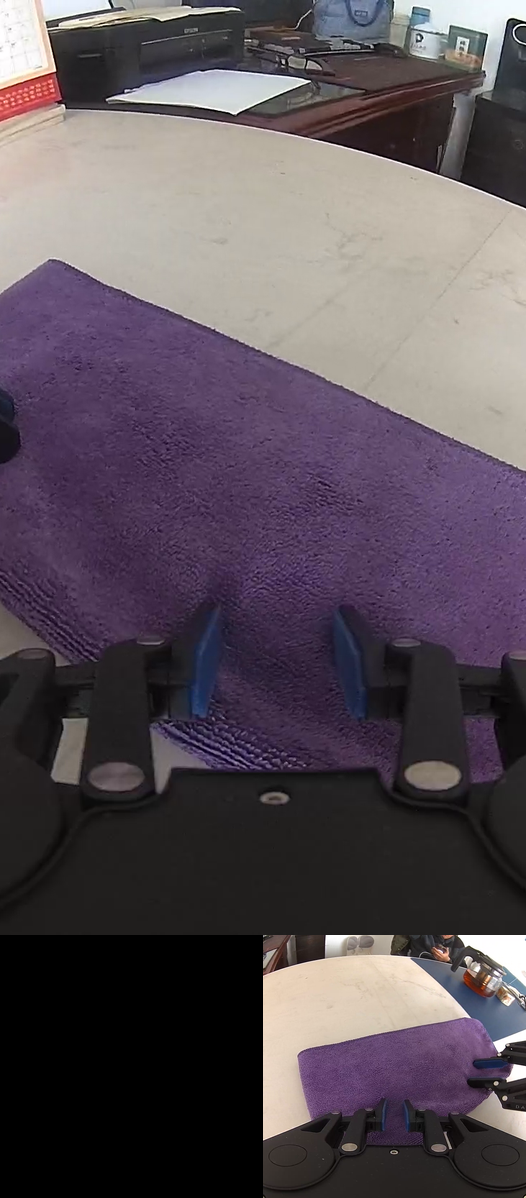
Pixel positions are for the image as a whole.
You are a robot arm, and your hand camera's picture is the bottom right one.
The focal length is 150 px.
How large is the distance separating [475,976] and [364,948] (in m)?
1.689

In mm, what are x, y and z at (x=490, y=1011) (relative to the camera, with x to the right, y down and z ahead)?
(288, -167, 368)

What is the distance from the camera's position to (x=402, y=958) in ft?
1.301

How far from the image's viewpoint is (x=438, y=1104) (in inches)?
6.65

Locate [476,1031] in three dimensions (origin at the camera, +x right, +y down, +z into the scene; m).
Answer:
(0.160, -0.068, 0.260)

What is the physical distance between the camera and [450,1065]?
209 millimetres

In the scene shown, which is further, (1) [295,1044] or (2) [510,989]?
(2) [510,989]

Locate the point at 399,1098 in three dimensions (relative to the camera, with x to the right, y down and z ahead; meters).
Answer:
(0.006, 0.034, 0.161)

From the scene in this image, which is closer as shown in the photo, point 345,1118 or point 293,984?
point 345,1118

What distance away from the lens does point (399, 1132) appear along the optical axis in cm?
14.0

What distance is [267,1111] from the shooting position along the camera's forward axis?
11.7 centimetres

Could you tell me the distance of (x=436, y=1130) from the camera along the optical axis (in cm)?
7.6

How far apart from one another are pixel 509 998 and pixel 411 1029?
563mm

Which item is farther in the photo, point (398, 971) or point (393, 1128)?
point (398, 971)

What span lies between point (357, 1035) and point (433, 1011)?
0.158 m

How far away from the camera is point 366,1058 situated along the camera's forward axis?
179 mm

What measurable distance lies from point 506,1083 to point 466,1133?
14.9 cm

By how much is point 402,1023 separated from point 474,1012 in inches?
8.81

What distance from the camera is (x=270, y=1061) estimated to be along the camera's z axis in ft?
0.475

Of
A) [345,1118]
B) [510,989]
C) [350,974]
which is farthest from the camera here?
[510,989]

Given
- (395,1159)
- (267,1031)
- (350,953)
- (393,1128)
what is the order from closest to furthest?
(395,1159) → (393,1128) → (267,1031) → (350,953)

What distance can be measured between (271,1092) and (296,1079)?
0.037 meters

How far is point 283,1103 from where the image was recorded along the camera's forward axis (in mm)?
129
